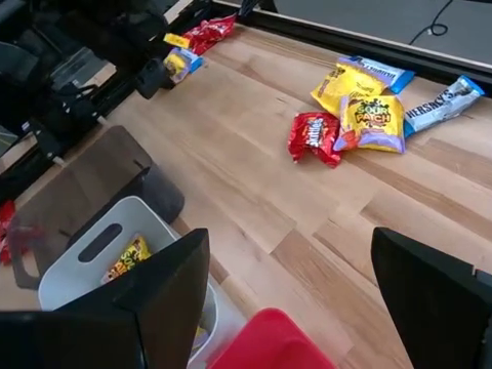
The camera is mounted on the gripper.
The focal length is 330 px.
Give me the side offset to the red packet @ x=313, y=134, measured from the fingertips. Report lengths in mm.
right by 47
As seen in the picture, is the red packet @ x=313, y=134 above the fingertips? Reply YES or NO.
YES
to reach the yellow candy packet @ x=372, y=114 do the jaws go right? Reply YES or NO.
YES
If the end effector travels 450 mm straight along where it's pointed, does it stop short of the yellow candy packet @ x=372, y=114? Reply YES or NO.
NO
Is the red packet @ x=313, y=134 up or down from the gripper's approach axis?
down
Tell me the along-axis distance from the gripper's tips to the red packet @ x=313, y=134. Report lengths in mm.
290
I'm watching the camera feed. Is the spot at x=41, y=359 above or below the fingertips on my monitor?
below
